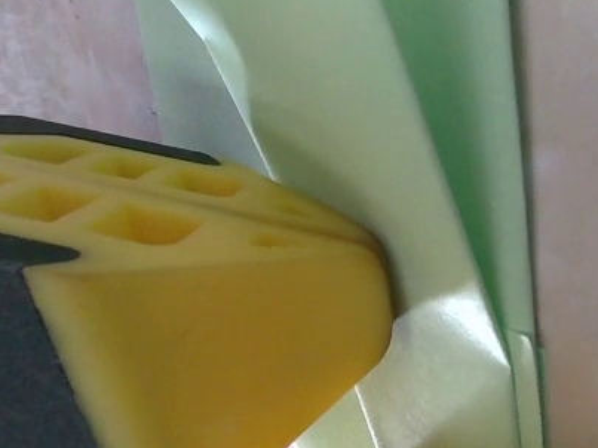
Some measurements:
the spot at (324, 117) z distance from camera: 8.1 cm
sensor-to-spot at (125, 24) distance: 14.5 cm
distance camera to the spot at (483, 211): 6.3 cm
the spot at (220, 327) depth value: 6.2 cm
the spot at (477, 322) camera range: 6.7 cm
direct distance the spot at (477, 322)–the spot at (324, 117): 3.4 cm
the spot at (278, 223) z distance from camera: 7.7 cm
